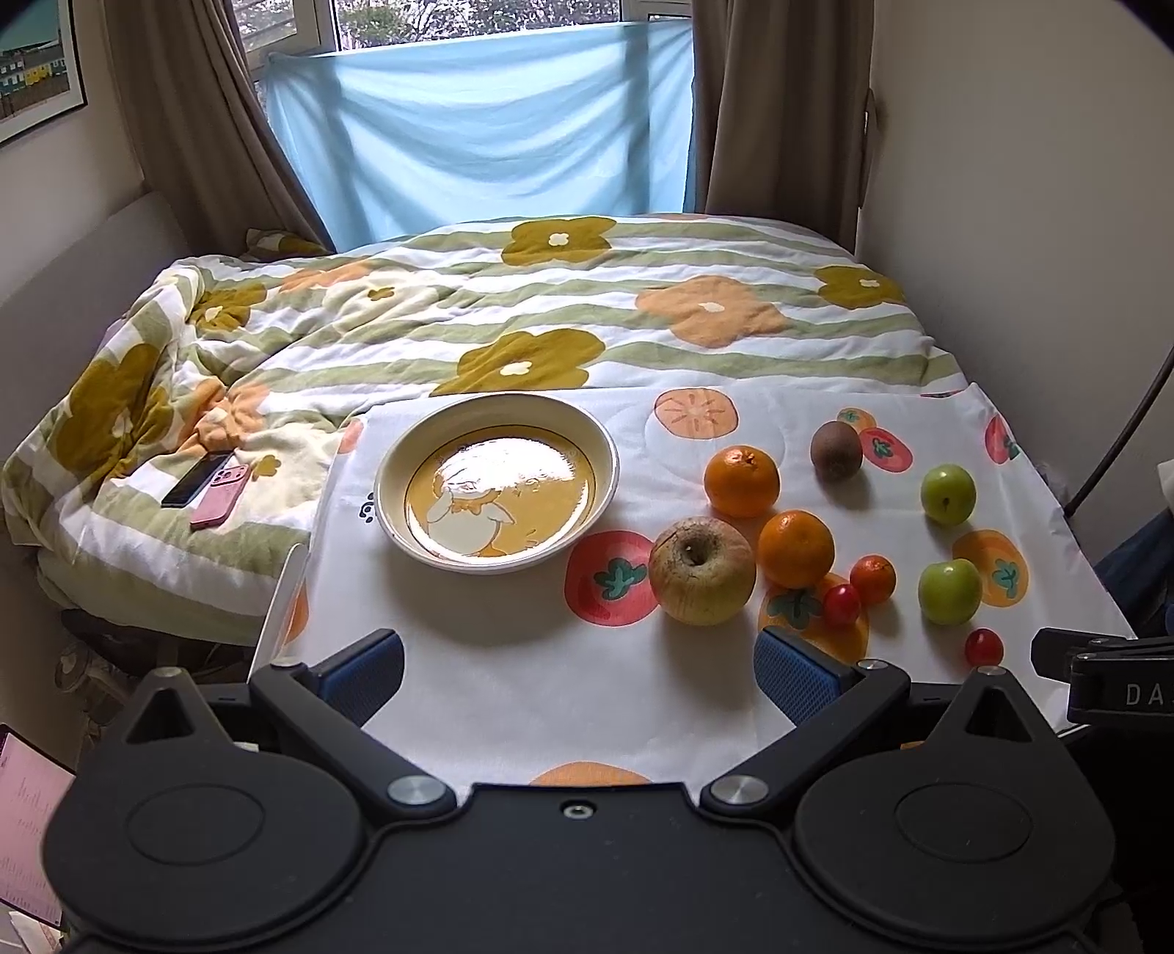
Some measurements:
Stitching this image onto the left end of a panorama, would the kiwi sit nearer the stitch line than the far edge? Yes
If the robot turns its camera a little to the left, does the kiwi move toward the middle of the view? No
